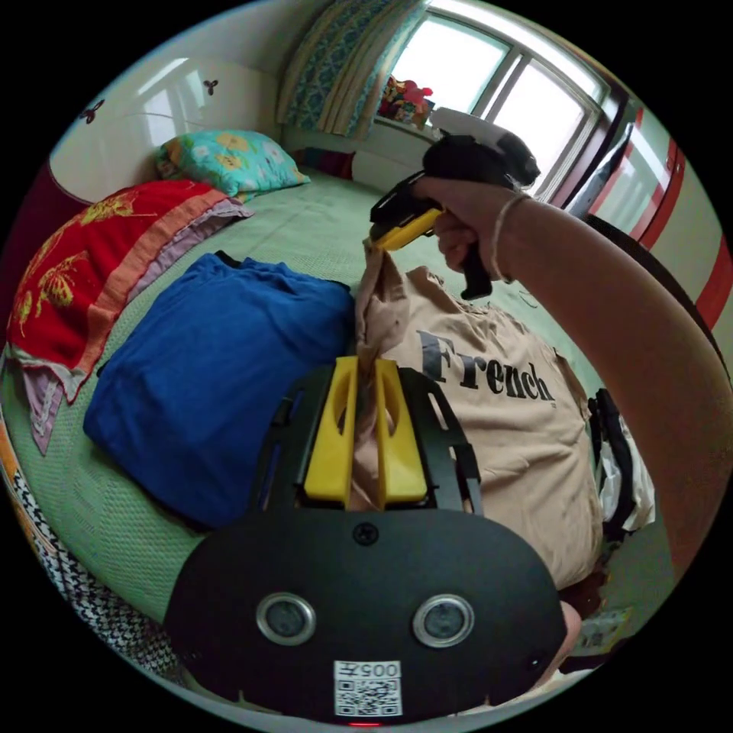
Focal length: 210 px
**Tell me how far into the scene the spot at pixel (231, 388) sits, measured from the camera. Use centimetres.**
Approx. 16.9 centimetres.

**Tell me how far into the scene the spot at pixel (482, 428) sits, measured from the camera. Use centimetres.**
Approx. 27.2 centimetres.

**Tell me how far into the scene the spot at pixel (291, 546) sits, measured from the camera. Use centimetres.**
Approx. 4.1 centimetres.

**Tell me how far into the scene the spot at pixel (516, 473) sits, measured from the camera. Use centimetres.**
Approx. 24.7 centimetres.

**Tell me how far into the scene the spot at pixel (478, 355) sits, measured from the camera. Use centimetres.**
Approx. 34.7 centimetres.

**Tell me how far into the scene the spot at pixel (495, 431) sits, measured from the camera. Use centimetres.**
Approx. 27.9 centimetres.

